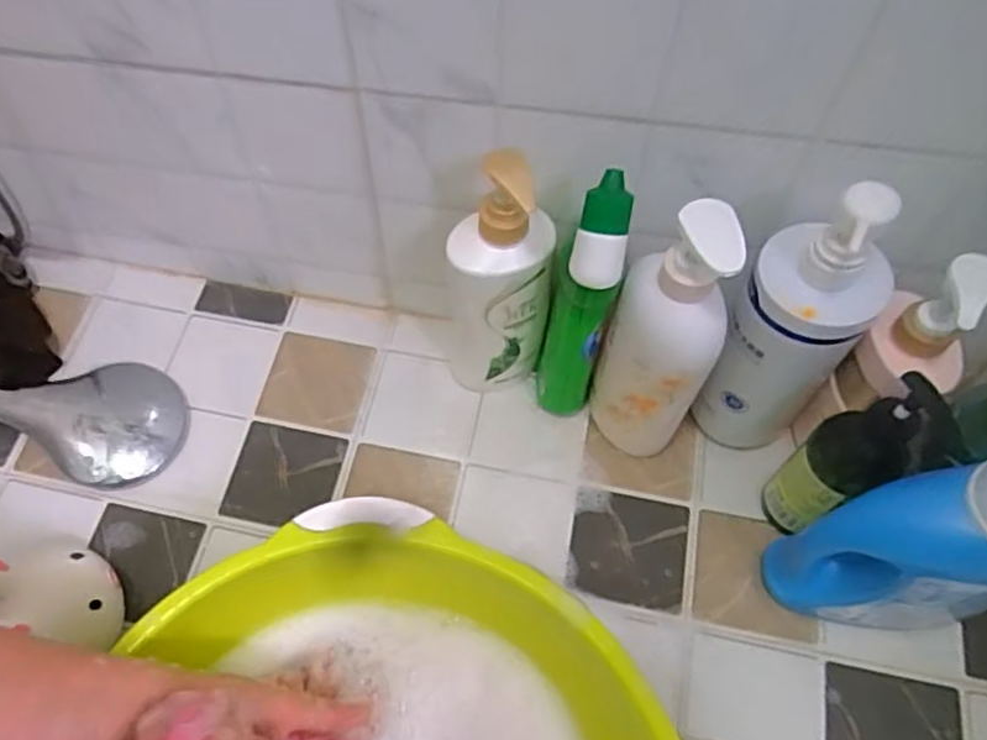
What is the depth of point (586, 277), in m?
0.54
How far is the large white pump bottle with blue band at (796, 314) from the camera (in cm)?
53.5
